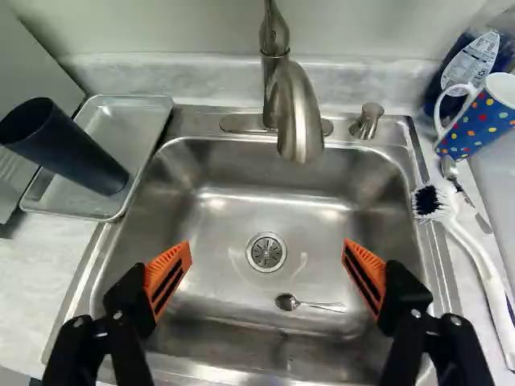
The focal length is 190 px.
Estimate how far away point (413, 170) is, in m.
0.385
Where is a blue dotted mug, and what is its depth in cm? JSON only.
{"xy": [476, 122], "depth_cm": 30.6}
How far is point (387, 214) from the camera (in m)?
0.413
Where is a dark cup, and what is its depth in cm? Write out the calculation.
Location: (81, 158)
Edge pixels: (53, 171), (77, 125)
Apparent size = sqrt((77 - 53)^2 + (171 - 125)^2) = 52 px
Real size: about 8.0 cm
Depth = focal length * real size / apparent size = 190 * 8.0 / 52 = 29.2 cm
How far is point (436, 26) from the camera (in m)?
0.332
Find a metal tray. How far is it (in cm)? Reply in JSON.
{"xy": [125, 124], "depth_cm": 47.5}
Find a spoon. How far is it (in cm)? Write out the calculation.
Location: (286, 301)
Edge pixels: (275, 301), (343, 304)
Apparent size = sqrt((343 - 275)^2 + (304 - 301)^2) = 68 px
Real size: about 16.4 cm
Depth = focal length * real size / apparent size = 190 * 16.4 / 68 = 45.8 cm
